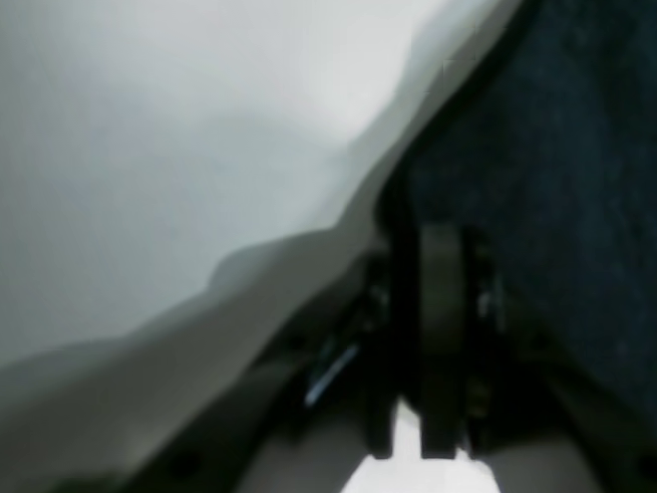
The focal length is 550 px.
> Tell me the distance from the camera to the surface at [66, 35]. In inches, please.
approx. 4.3 inches
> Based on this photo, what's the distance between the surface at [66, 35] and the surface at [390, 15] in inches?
approx. 2.6 inches
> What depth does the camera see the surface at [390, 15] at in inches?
approx. 5.0 inches
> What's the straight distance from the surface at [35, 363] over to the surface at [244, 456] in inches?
approx. 2.2 inches
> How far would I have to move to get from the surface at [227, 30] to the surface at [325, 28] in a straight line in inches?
approx. 0.8 inches
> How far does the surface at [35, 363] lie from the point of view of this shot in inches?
approx. 4.1 inches
